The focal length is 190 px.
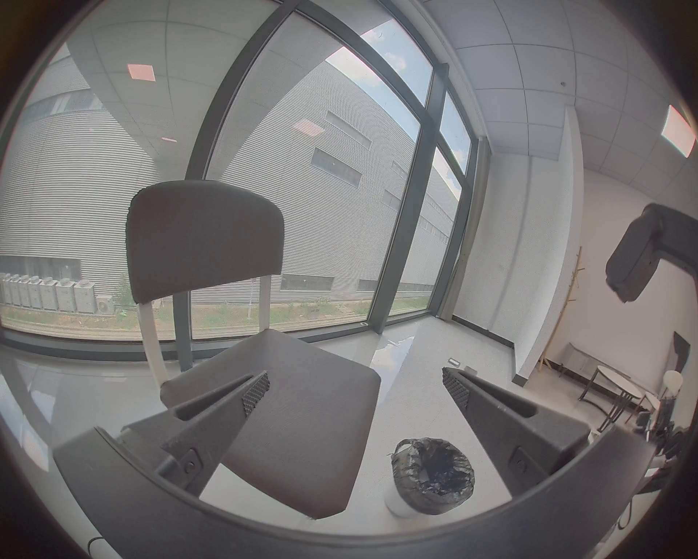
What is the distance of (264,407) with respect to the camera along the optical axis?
27.7cm

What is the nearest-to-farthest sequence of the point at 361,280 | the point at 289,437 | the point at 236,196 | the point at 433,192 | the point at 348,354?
1. the point at 289,437
2. the point at 236,196
3. the point at 348,354
4. the point at 361,280
5. the point at 433,192

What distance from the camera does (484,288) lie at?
2.487 metres

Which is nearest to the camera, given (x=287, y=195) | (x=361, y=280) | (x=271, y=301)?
(x=287, y=195)

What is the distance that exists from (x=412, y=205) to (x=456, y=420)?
159.1cm

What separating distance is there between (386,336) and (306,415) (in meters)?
1.481

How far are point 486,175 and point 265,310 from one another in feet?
10.921

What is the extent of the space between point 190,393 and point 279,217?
18.08 inches

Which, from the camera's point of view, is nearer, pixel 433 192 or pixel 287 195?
pixel 287 195

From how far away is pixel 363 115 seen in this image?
1.019m

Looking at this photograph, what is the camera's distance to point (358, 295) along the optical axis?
1.585 meters

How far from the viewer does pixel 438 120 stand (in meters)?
1.337

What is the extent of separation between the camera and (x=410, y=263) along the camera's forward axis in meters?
1.985

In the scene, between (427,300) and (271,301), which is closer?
(271,301)

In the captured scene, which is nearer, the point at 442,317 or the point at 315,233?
the point at 315,233

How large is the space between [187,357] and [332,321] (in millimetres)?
1010

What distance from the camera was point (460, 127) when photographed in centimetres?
189.6

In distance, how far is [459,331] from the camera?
7.650ft

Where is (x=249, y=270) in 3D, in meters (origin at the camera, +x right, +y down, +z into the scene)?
(-0.242, -0.025, 0.428)

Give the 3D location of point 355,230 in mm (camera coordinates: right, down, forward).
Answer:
(48, -356, 1331)

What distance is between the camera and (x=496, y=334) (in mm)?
2320

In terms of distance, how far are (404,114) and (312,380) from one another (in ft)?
6.407

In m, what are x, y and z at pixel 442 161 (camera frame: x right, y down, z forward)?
(1.097, -1.390, 1.831)
